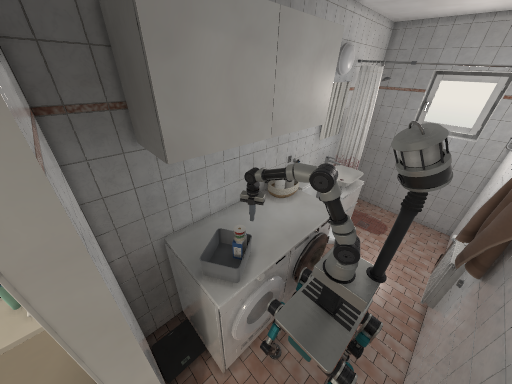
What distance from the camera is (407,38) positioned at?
241.6 cm

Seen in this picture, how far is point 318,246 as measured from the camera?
1673 mm

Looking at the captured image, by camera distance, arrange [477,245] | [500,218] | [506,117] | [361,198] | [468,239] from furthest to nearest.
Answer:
[361,198] > [506,117] > [468,239] > [477,245] > [500,218]

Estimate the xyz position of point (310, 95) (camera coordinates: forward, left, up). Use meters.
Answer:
(1.272, -0.338, 0.599)

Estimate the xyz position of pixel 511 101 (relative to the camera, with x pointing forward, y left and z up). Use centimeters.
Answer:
(203.1, -253.4, 89.8)

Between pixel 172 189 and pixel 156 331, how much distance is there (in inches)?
48.97

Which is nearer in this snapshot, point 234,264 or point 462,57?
point 234,264

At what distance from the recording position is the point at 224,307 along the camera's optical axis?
109.5 cm

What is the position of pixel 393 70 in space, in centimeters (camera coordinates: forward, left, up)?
(260.7, -175.0, 154.6)

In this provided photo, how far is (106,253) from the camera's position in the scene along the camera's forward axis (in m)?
1.14

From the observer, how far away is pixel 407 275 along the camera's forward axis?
7.216 ft

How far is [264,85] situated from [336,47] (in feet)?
2.14

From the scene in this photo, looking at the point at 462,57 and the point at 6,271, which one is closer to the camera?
the point at 6,271

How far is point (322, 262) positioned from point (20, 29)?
1477 millimetres

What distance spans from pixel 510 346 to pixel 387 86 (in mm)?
2930

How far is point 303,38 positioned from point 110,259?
1592mm

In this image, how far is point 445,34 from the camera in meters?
2.19

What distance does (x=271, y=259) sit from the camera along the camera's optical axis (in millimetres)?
1237

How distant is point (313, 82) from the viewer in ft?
4.08

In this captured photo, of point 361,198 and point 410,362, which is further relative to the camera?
point 361,198

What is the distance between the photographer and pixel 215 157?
1.40 m

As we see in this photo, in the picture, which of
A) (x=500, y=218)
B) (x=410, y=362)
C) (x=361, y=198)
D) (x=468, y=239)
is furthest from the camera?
(x=361, y=198)

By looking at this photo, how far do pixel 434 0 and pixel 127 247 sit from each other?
2.99 metres
